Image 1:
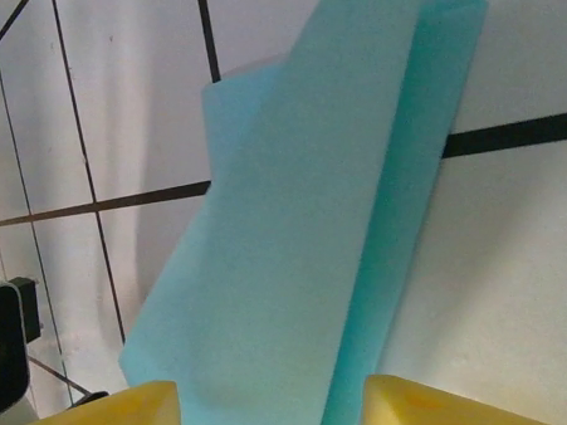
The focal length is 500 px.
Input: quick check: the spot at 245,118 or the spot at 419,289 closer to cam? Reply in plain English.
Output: In the comparison between the spot at 245,118 and the spot at 419,289, the closer to the camera is the spot at 419,289.
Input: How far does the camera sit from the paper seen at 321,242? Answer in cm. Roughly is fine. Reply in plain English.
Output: The range from the camera to the paper seen at 321,242 is 10 centimeters.
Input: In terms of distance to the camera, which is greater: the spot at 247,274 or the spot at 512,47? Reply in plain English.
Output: Between the spot at 247,274 and the spot at 512,47, the one lying at greater depth is the spot at 247,274.
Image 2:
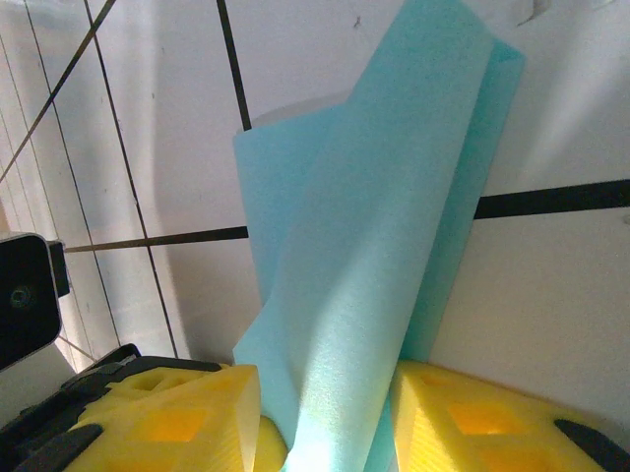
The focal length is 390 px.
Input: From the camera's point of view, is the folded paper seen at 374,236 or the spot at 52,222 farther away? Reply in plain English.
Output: Looking at the spot at 52,222 and the folded paper seen at 374,236, the one further back is the spot at 52,222.
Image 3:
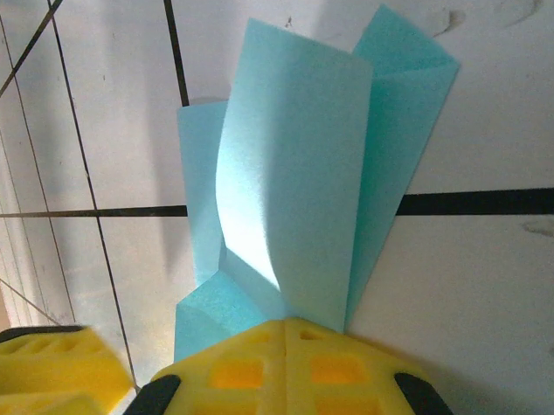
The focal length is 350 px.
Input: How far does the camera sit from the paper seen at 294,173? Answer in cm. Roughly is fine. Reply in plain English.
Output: The z-distance from the camera to the paper seen at 294,173 is 8 centimeters.
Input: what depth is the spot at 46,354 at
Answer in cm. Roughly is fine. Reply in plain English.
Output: The spot at 46,354 appears at a camera distance of 13 centimeters.
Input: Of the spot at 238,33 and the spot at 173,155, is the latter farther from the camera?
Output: yes
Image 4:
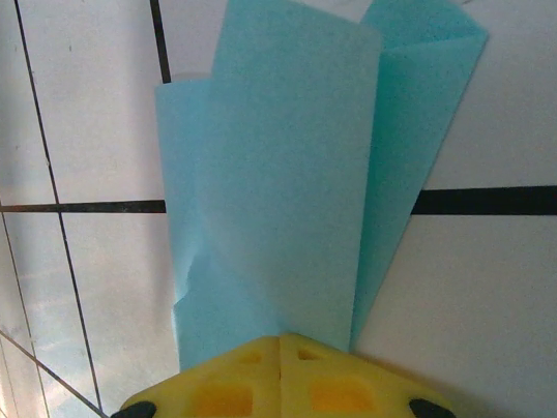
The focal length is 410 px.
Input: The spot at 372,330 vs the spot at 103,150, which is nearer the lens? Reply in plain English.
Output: Checking the spot at 372,330 against the spot at 103,150, the one with less depth is the spot at 372,330.
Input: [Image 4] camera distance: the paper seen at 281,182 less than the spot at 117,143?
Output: yes
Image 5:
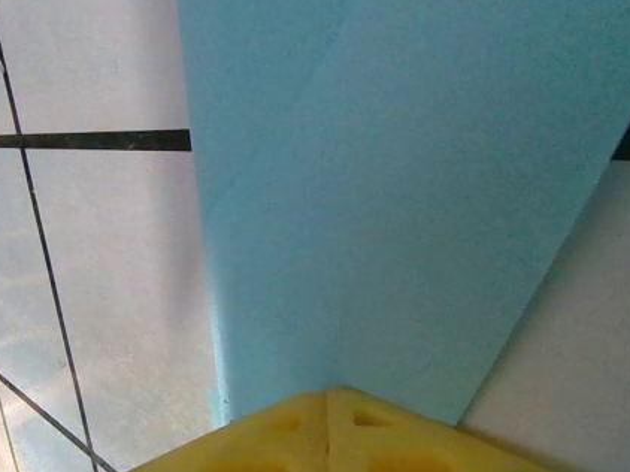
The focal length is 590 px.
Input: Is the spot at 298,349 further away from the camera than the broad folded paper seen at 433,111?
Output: yes
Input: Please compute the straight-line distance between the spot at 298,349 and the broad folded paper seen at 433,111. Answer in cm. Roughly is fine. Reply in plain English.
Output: The spot at 298,349 and the broad folded paper seen at 433,111 sit about 5 centimeters from each other.
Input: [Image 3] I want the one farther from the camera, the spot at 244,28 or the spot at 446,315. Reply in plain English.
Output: Between the spot at 446,315 and the spot at 244,28, the one that lies farther from the camera is the spot at 244,28.
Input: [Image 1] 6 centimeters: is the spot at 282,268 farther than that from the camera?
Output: yes
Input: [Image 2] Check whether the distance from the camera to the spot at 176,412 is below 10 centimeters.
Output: yes
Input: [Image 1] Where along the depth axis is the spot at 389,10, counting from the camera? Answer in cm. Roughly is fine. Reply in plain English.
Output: The spot at 389,10 lies at roughly 9 centimeters from the camera.
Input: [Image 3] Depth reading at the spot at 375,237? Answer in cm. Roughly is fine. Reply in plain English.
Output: The spot at 375,237 sits 7 centimeters from the camera.
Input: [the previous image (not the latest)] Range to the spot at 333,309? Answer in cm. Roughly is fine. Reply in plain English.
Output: The spot at 333,309 appears at a camera distance of 8 centimeters.
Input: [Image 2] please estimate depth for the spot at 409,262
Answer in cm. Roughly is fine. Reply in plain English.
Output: From the lens, the spot at 409,262 is about 8 centimeters away.
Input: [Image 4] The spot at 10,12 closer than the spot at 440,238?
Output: no
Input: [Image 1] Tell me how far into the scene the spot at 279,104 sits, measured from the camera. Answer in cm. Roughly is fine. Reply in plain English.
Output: The spot at 279,104 sits 11 centimeters from the camera.
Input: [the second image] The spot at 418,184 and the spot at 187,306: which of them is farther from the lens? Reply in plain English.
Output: When the spot at 418,184 and the spot at 187,306 are compared by camera distance, the farther is the spot at 187,306.
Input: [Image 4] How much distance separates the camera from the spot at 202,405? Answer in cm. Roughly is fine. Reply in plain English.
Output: The distance between the lens and the spot at 202,405 is 7 centimeters.
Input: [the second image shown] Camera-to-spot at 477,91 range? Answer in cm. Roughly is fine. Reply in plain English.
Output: From the lens, the spot at 477,91 is about 6 centimeters away.
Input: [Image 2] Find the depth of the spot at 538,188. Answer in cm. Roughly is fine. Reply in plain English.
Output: The distance between the lens and the spot at 538,188 is 6 centimeters.
